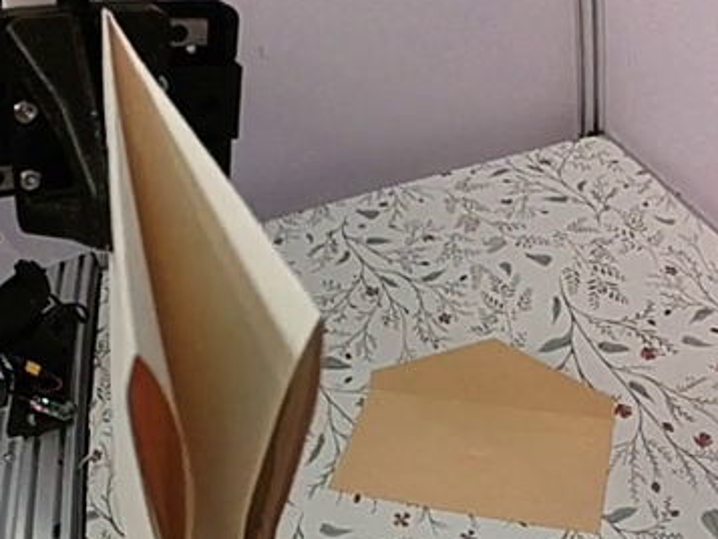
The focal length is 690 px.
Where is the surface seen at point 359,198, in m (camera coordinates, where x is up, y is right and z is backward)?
(0.092, 0.000, -0.884)

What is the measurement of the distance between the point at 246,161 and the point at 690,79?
1.831 ft

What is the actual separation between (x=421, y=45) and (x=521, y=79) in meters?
0.159

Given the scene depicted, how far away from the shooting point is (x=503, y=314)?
0.664 meters

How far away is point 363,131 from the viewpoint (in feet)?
2.951

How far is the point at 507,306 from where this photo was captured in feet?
2.210

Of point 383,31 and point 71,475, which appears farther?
point 383,31

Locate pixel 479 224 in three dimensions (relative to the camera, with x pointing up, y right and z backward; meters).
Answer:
(0.053, 0.141, -0.792)

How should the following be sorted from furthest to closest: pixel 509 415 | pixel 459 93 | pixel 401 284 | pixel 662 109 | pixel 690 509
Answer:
1. pixel 459 93
2. pixel 662 109
3. pixel 401 284
4. pixel 509 415
5. pixel 690 509

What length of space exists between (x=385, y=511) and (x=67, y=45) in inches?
17.29

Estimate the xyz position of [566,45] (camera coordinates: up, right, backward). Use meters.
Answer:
(0.314, 0.289, -0.897)

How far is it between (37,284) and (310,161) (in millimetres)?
405

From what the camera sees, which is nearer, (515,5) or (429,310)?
(429,310)

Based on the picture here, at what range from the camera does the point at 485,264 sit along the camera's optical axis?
2.404 ft

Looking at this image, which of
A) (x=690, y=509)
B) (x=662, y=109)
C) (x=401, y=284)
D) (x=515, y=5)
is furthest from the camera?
(x=515, y=5)

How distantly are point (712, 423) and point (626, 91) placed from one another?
498 mm

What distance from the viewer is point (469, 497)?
1.665 ft

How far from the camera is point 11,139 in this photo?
7.34 inches

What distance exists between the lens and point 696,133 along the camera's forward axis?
72.4 cm

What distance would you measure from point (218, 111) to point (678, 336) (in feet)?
1.729

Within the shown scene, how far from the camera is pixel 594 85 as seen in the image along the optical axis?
36.16 inches

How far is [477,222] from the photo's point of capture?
79.7 cm

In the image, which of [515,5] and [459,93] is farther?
[459,93]
